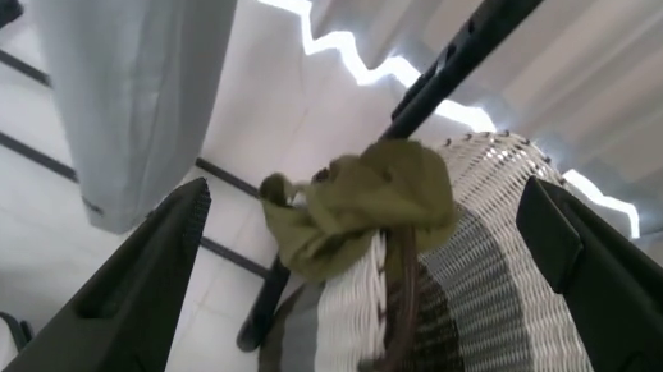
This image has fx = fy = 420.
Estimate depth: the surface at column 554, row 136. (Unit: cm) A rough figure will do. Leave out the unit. 124
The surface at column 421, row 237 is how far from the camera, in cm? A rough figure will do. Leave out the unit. 35
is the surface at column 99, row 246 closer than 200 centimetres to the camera yes
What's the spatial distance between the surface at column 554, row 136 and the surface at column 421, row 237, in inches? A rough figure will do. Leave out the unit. 43
